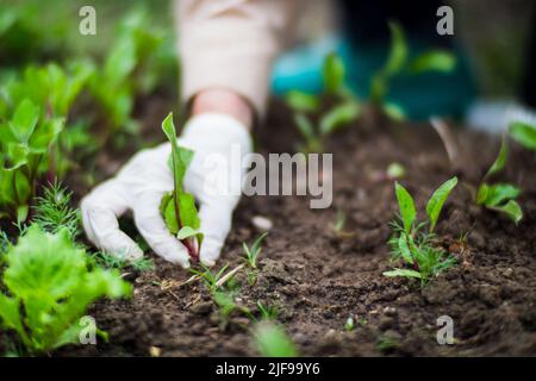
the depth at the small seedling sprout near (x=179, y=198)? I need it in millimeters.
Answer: 686 mm
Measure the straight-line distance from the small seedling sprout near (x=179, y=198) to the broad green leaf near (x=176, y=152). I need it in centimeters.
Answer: 3.6 cm
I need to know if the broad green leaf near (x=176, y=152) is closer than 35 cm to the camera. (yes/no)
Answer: no
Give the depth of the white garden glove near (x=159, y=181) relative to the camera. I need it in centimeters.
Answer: 73.7 cm
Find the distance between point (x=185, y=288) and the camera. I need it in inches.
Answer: 26.9 in
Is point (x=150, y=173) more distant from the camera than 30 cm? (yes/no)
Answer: yes
